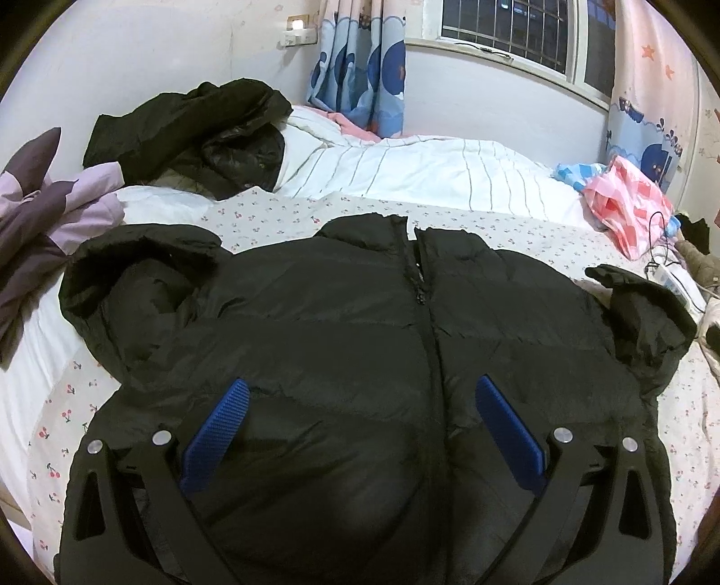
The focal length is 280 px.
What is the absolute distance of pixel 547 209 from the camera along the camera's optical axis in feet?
1.872

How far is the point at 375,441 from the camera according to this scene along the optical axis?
14.3 centimetres

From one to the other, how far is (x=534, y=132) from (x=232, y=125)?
1038mm

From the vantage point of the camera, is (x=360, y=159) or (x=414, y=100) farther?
(x=414, y=100)

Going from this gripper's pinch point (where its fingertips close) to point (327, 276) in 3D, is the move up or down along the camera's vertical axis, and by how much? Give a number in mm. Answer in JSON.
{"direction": "up", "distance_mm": 59}

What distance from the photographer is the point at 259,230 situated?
0.461 m

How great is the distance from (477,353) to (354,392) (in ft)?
0.394

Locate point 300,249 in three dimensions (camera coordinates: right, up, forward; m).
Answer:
(-0.068, 0.058, 0.308)

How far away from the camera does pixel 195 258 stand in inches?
9.74

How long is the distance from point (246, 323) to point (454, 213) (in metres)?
0.474

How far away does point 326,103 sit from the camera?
0.764 meters

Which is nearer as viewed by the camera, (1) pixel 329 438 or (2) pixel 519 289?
(1) pixel 329 438

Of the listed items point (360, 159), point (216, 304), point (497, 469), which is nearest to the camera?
point (497, 469)

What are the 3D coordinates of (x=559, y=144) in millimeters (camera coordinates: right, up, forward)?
(803, 626, 764)

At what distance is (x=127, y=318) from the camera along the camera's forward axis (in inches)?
7.22

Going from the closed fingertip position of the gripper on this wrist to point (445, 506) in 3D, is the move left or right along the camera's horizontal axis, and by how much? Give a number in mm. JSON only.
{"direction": "right", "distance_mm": 49}

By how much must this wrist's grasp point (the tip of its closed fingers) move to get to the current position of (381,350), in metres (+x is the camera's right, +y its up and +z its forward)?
(0.017, -0.004, 0.080)

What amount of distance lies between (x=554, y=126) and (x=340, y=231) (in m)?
1.059

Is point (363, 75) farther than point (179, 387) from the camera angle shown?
Yes

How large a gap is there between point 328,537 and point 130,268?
0.909 feet

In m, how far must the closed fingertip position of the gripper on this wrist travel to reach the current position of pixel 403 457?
0.061

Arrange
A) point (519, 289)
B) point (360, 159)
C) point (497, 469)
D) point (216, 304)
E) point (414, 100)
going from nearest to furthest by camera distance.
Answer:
point (497, 469)
point (216, 304)
point (519, 289)
point (360, 159)
point (414, 100)

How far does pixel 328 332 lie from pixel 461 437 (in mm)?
126

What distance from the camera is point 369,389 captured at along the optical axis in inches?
6.85

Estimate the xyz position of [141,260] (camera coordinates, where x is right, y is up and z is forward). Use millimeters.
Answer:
(-215, 39, 208)

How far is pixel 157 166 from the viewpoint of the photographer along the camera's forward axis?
436 millimetres

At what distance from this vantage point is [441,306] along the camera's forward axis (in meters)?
0.280
